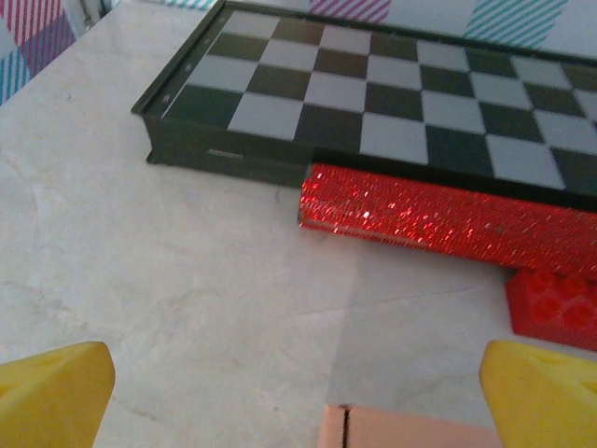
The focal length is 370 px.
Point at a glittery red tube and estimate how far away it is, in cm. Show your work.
Position in the image: (517, 233)
Opposite edges: (446, 253), (457, 190)
Size in the image = sqrt((457 - 446)^2 + (253 - 190)^2) = 64 px
True size: about 3.5 cm
Distance from the camera = focal length * true size / size in the image = 370 * 3.5 / 64 = 20.2 cm
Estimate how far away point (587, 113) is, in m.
0.261
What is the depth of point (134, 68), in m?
0.326
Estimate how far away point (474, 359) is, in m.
0.184
